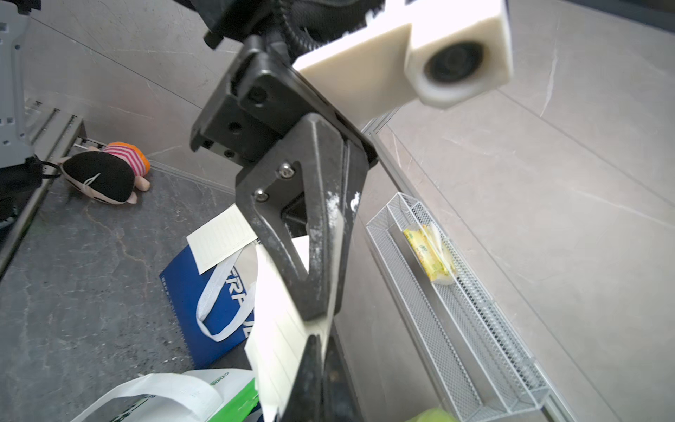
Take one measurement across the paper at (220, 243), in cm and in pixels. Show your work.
Real size ≈ 7.0 cm
Edges: (207, 222), (228, 256)
Apparent size = sqrt((228 - 207)^2 + (256 - 222)^2) = 40 px
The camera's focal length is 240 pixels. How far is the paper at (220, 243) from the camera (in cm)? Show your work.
Depth = focal length * real size / apparent size = 240 * 7.0 / 40 = 42.0 cm
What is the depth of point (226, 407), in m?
0.230
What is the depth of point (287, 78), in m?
0.095
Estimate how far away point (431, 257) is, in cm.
50.8
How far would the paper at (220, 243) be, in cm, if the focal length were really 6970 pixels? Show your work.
Depth = focal length * real size / apparent size = 6970 * 7.0 / 40 = 1219.8 cm
